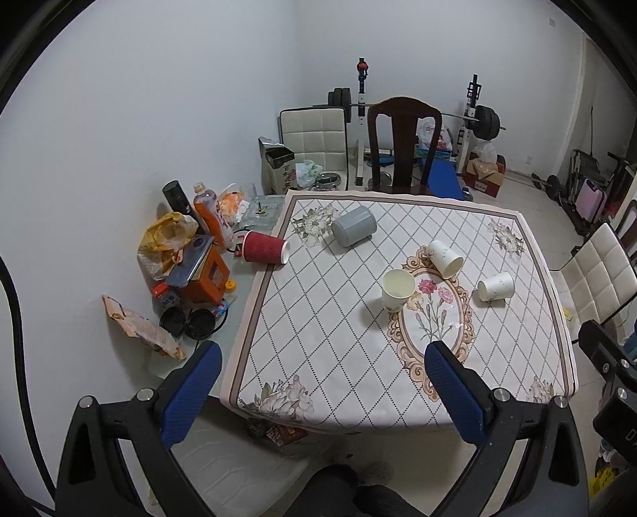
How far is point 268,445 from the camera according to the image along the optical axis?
1.914ft

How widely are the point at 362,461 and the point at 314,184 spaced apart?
4.859ft

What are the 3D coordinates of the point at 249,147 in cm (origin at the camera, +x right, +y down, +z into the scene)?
(-33.3, -54.0, 107.4)

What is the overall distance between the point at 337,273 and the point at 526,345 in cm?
55.0

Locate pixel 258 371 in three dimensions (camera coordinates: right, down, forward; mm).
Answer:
(-133, 244, 488)

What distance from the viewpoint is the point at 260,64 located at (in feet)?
3.280

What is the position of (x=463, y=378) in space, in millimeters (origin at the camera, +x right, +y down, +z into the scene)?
(55, 45, 74)

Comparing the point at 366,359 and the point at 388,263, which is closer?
the point at 366,359

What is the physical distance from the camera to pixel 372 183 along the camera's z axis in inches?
57.06

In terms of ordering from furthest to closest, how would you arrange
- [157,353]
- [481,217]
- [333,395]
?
[481,217] → [157,353] → [333,395]

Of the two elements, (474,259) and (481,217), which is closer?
(474,259)

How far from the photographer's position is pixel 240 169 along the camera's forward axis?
1.026 m

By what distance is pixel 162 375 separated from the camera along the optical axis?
0.489 metres

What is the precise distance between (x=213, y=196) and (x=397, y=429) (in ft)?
2.345

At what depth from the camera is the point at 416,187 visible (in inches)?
55.75

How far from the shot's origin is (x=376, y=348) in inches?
19.52

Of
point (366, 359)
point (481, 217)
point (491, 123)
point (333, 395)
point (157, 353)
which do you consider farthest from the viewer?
point (491, 123)

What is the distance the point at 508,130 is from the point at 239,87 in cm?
263.5

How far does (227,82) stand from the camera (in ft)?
2.529

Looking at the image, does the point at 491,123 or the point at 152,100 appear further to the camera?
the point at 491,123

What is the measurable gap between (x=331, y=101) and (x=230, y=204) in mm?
1487

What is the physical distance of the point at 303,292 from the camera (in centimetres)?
60.8

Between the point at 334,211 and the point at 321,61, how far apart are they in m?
1.886
